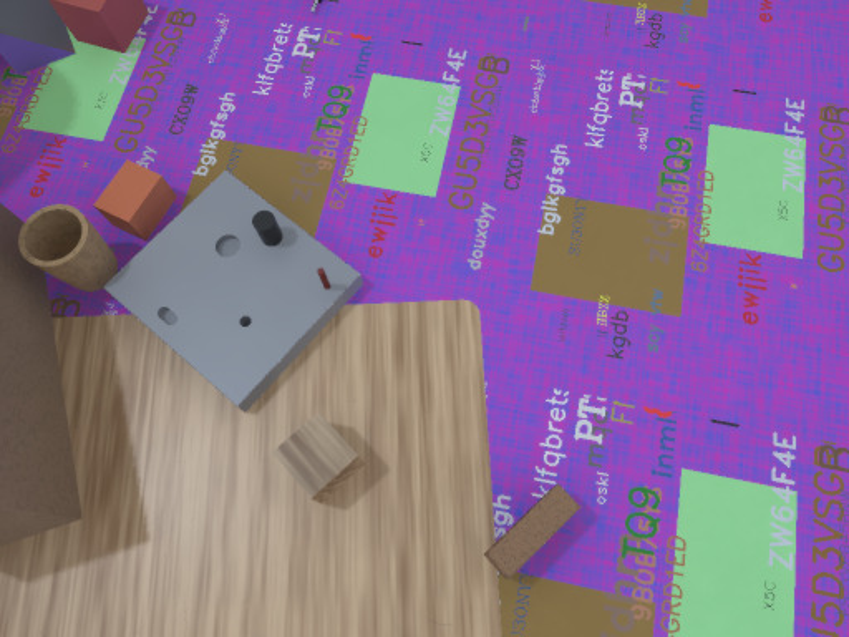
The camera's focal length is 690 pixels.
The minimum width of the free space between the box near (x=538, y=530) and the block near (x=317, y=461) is 10 centimetres.
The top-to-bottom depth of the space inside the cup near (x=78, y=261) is 5 centimetres.
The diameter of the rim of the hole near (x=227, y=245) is 2 centimetres.
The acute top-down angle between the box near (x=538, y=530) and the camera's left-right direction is 42 deg.
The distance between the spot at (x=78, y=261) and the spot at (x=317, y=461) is 21 centimetres.
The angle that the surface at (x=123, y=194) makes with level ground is 0 deg.
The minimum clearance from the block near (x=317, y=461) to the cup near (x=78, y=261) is 19 centimetres.
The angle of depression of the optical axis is 70 deg.
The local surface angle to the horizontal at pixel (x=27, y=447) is 90 deg.
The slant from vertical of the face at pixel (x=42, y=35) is 44 deg.
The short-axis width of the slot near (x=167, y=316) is 1 centimetre.
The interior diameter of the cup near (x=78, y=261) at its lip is 4 centimetres.
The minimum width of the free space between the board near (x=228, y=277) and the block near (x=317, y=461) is 4 centimetres.
